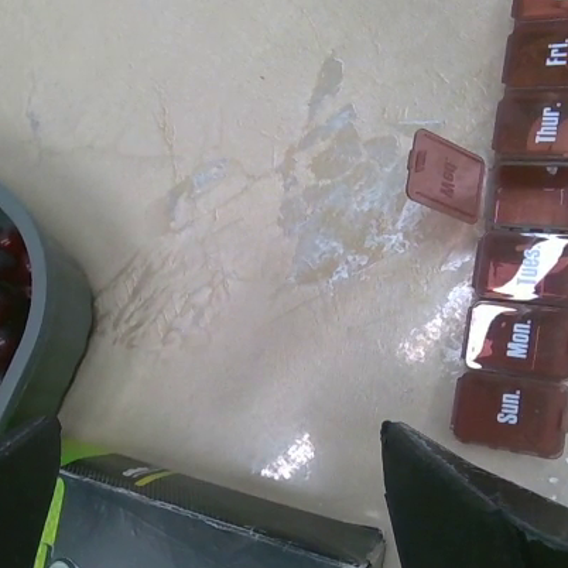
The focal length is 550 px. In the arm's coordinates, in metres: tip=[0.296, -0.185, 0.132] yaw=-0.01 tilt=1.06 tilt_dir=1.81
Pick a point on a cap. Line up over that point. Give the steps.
Cap: at (515, 414)
Spot straight below the gripper: (331, 432)
Gap right in the image ≈ 0.077 m
Gap up in the image ≈ 0.007 m
Image right, in the arm's axes = (cos(yaw), sin(yaw)) = (cos(-0.01), sin(-0.01)) = (1.000, -0.010)
Image up, in the arm's axes = (-sin(yaw), cos(yaw)) = (0.010, 1.000)
Move = gap right * image right + gap up * image up = 0.077 * (1.000, -0.010) + 0.007 * (0.010, 1.000) = (0.077, 0.006) m
Goal = tip + move = (0.296, -0.185) + (0.077, 0.006) = (0.373, -0.179) m
Distance to move = sqrt(0.077^2 + 0.006^2) = 0.077 m
Lined up to begin with (within 0.02 m)? 0.077 >= 0.02, so no
